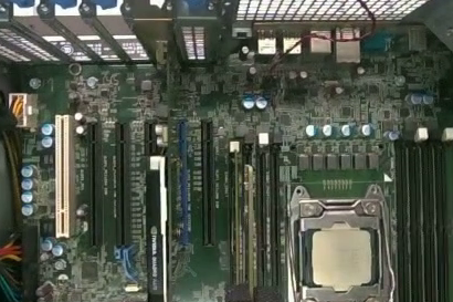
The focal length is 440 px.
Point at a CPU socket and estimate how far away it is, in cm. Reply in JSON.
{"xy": [339, 238], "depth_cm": 31.6}
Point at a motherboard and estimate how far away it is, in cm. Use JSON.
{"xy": [293, 174], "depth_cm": 32.3}
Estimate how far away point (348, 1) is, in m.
0.256
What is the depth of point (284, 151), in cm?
32.4
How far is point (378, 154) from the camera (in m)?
0.326
